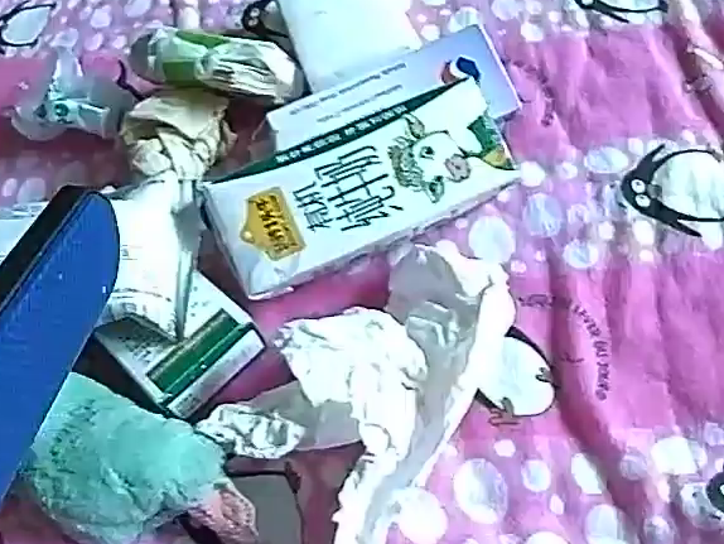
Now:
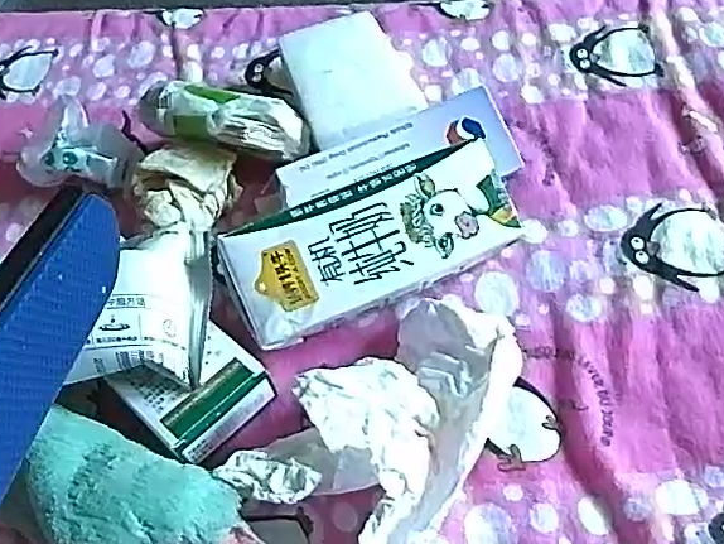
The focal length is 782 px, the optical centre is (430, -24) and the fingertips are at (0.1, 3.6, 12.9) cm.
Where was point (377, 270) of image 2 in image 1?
[365, 216]
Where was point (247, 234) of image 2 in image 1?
[234, 180]
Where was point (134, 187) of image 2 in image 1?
[125, 137]
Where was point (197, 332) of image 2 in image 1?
[183, 283]
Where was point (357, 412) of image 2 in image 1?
[341, 364]
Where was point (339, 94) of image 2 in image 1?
[332, 35]
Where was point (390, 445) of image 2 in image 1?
[373, 399]
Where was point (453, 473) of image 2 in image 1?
[439, 428]
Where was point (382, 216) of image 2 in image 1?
[370, 160]
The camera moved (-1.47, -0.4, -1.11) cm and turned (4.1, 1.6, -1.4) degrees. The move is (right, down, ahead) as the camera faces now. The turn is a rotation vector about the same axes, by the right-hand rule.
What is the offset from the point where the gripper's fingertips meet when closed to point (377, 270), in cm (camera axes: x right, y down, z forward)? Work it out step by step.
In image 1: (365, 216)
Lens distortion: large, but it has little effect on this depth
With the camera's turn undone = (365, 216) rotated by (-4.1, -1.6, 1.4) degrees = (334, 278)
Shift in x = 334 - 377 = -43 px
Pixels from centre = 334 - 430 = -96 px
Depth = (focal length × move right - pixels from centre × move ahead) / shift = (782 × (-1.47) - (-96) × (-1.11)) / (-43) = (-1149.54 - 106.56) / (-43) = -1256.1 / (-43) = 29.2 cm
Right of the camera ≈ -2.1 cm
Down from the camera ≈ 11.6 cm
From the fingertips = (right, down, depth) - fingertips = (-2.1, 11.6, 29.2) - (0.1, 3.6, 12.9) = (-2.2, 8.0, 16.3) cm
Is that point where the fingertips would close? no
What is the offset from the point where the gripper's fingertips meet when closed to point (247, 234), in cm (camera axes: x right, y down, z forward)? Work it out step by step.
In image 1: (234, 180)
Lens distortion: large, but it has little effect on this depth
With the camera's turn undone = (234, 180) rotated by (-4.1, -1.6, 1.4) degrees = (200, 238)
Shift in x = 200 - 247 = -47 px
Pixels from centre = 200 - 430 = -230 px
Depth = (focal length × move right - pixels from centre × move ahead) / shift = (782 × (-1.47) - (-230) × (-1.11)) / (-47) = (-1149.54 - 255.3) / (-47) = -1404.84 / (-47) = 29.9 cm
Right of the camera ≈ -7.4 cm
Down from the camera ≈ 10.4 cm
From the fingertips = (right, down, depth) - fingertips = (-7.4, 10.4, 29.9) - (0.1, 3.6, 12.9) = (-7.5, 6.8, 17.0) cm
Is that point where the fingertips would close? no
